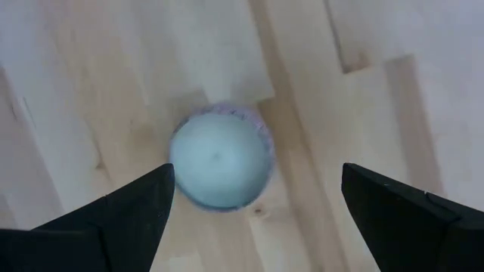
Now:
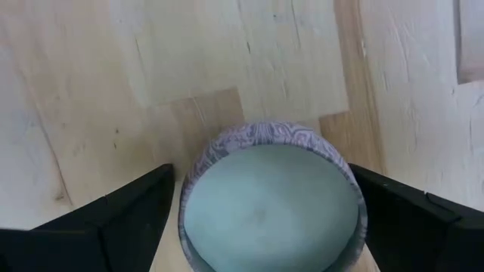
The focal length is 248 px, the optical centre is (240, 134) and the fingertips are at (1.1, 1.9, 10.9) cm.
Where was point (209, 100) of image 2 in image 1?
[186, 97]
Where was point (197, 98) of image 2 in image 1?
[179, 96]
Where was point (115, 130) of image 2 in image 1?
[130, 121]
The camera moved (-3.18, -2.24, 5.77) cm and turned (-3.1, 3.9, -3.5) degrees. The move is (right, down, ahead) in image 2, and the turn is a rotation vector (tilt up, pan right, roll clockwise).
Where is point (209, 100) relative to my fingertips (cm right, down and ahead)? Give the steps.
Same point in image 1: (186, 97)
Lens distortion: small
Without the rotation = (186, 97) rotated by (3.1, -3.9, 3.5) degrees = (170, 79)
Disparity in x = 170 - 209 = -39 px
Pixels from centre = 170 - 240 = -70 px
Depth = (focal length * move right - pixels from centre * move ahead) / disparity = (248 * (-3.18) - (-70) * 5.77) / (-39) = (-788.64 - (-403.9)) / (-39) = -384.74 / (-39) = 9.9 cm
Right of the camera = (x - centre x) * depth / focal length = (209 - 240) * 9.9 / 248 = -1.2 cm
Down from the camera = (y - centre y) * depth / focal length = (100 - 134) * 9.9 / 248 = -1.4 cm
From the fingertips = (right, down, depth) - fingertips = (-1.2, -1.4, 9.9) - (1.1, 1.9, 10.9) = (-2.3, -3.3, -1.0) cm
Is that point where the fingertips would close? no
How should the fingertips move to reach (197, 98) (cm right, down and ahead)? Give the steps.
Same point in image 1: (179, 96)
Lens distortion: small
Without the rotation = (179, 96) rotated by (3.1, -3.9, 3.5) degrees = (163, 77)
Disparity in x = 163 - 197 = -34 px
Pixels from centre = 163 - 240 = -77 px
Depth = (focal length * move right - pixels from centre * move ahead) / disparity = (248 * (-3.18) - (-77) * 5.77) / (-34) = (-788.64 - (-444.29)) / (-34) = -344.35 / (-34) = 10.1 cm
Right of the camera = (x - centre x) * depth / focal length = (197 - 240) * 10.1 / 248 = -1.8 cm
Down from the camera = (y - centre y) * depth / focal length = (98 - 134) * 10.1 / 248 = -1.5 cm
From the fingertips = (right, down, depth) - fingertips = (-1.8, -1.5, 10.1) - (1.1, 1.9, 10.9) = (-2.9, -3.4, -0.8) cm
Is that point where the fingertips would close? no
